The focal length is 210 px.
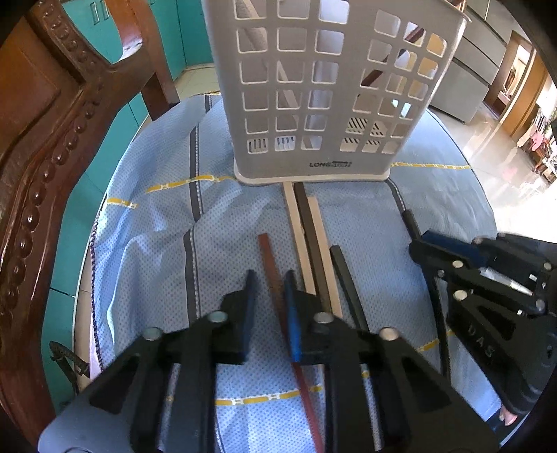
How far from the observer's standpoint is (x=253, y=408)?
0.088 m

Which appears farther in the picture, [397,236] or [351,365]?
[397,236]

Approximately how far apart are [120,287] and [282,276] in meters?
0.103

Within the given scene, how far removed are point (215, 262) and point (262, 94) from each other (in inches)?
3.90

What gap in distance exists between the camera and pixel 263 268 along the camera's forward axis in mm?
128

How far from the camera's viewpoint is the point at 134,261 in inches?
4.78

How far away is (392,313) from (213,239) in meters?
0.127

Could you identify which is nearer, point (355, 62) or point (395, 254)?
point (355, 62)

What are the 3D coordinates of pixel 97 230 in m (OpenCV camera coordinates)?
(-0.118, 0.004, 0.113)

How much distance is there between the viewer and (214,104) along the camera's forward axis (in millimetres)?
202

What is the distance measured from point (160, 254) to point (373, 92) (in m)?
0.164

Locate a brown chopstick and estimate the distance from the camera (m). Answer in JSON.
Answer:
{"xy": [270, 258], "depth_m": 0.131}

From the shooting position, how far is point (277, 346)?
107mm

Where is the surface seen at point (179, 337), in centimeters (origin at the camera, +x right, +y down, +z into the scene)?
(-3.5, 4.3, 7.0)

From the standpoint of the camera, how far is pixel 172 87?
0.198 meters

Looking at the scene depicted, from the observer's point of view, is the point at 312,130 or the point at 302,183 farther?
the point at 302,183

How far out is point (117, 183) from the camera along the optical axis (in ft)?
0.426

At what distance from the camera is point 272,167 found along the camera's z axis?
0.488 feet
